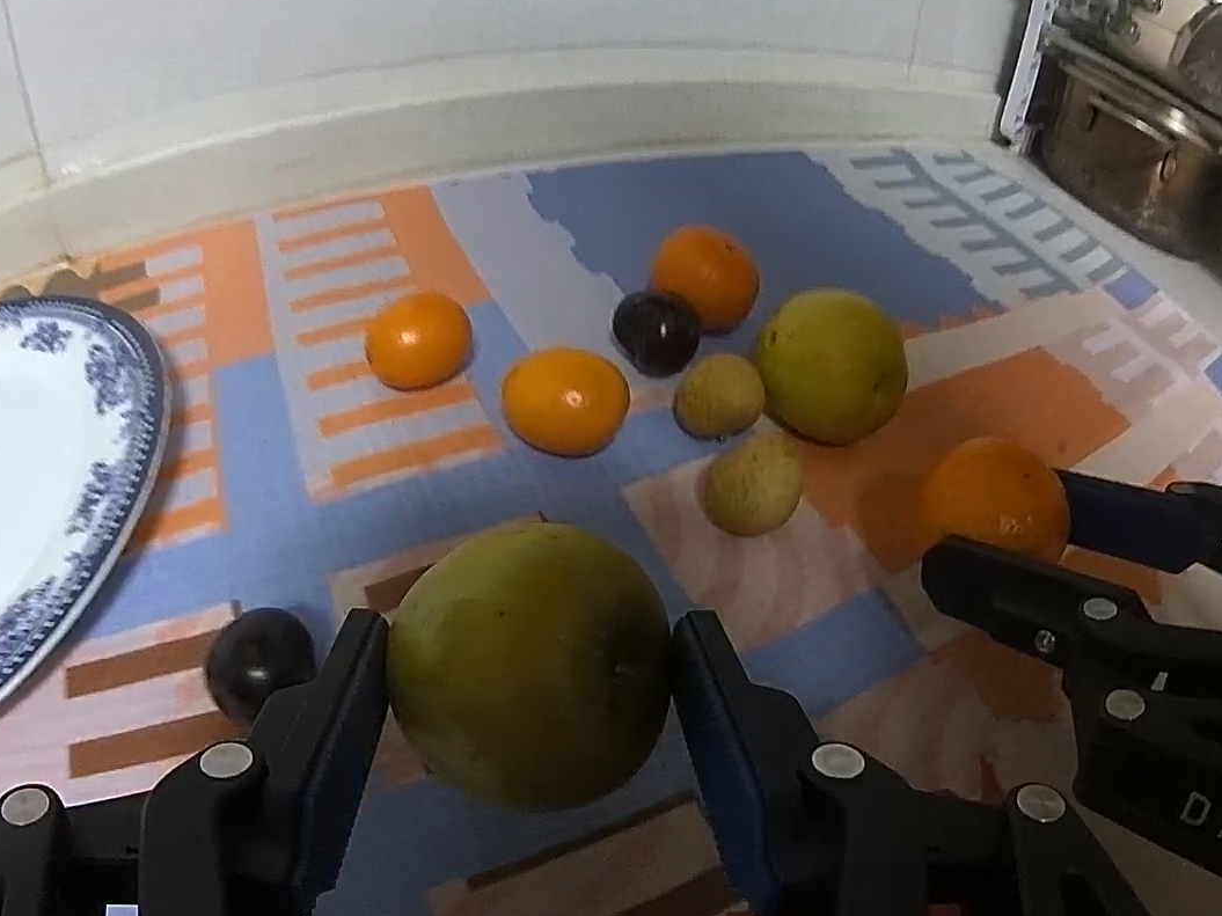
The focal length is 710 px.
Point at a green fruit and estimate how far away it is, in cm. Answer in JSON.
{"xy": [528, 649], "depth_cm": 9.5}
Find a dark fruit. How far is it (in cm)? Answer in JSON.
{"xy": [264, 649], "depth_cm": 14.2}
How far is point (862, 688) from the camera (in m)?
0.16
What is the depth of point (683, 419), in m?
0.21
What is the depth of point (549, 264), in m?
0.29
